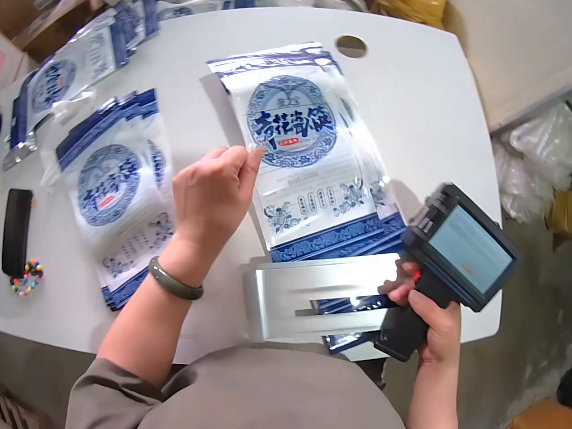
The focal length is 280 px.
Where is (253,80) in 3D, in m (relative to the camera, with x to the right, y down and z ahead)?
(-0.038, -0.160, 0.299)

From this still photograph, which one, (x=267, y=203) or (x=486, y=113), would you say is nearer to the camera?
(x=267, y=203)

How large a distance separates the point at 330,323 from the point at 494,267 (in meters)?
0.217

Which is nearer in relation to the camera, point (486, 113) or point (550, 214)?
point (486, 113)

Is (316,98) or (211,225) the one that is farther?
(316,98)

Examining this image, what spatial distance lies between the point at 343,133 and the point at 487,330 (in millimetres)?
396

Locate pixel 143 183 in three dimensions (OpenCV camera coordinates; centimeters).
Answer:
(-20.0, -4.7, 35.3)

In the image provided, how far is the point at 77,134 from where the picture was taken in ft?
1.173

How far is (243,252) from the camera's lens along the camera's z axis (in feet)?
1.200

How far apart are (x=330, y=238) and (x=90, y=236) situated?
0.346 metres

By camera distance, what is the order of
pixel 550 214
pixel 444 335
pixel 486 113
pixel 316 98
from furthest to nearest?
pixel 550 214
pixel 486 113
pixel 316 98
pixel 444 335

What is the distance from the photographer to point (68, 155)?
0.351 metres

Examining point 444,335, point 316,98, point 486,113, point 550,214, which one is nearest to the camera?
point 444,335

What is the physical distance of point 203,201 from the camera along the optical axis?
0.261 metres

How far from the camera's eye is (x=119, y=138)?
36.2cm

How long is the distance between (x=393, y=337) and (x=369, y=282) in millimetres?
88

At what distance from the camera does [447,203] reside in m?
0.257

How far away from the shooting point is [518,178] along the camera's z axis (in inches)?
32.68

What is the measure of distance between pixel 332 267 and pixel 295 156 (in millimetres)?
158

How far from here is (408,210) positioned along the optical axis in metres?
0.373

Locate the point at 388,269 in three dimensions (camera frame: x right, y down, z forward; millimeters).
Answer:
(152, 78, 384)

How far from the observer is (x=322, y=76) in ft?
1.157

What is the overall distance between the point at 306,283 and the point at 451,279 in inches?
7.43
